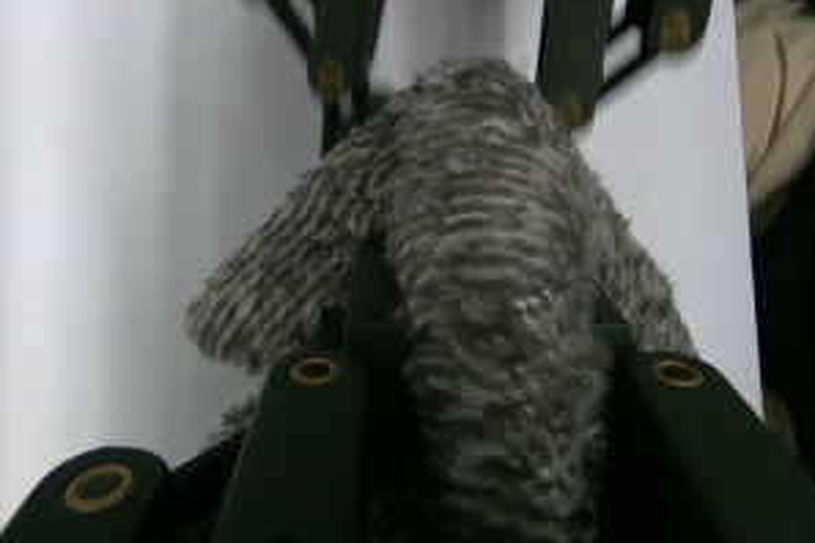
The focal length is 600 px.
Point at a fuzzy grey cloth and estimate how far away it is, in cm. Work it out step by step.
Position in the image: (459, 174)
Edges: (321, 163), (596, 483)
Apparent size = √((596 − 321)² + (483 − 163)²) = 422 px
True size ≈ 5.9 cm
Depth = focal length × true size / apparent size = 600 × 5.9 / 422 = 8.4 cm
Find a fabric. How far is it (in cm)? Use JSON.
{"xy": [805, 42], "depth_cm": 30.9}
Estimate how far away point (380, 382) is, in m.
0.074
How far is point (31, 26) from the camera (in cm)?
18.2
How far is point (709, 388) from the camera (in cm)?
6.7
